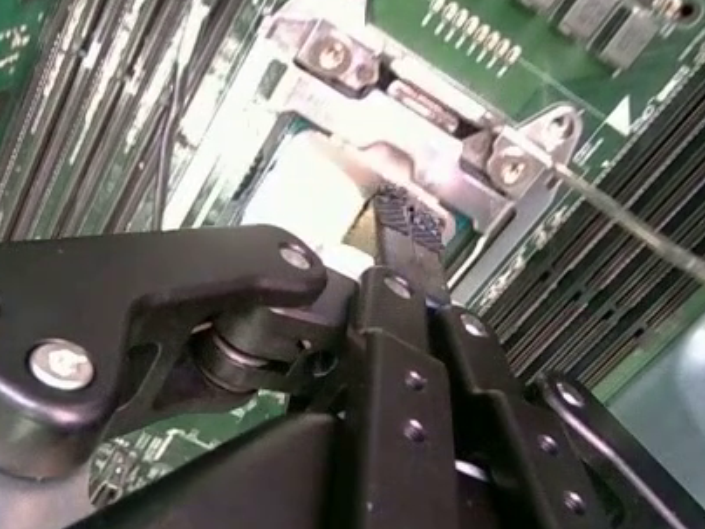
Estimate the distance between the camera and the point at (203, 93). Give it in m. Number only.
0.151

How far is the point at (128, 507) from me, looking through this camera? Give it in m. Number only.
0.063

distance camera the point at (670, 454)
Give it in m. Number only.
0.166

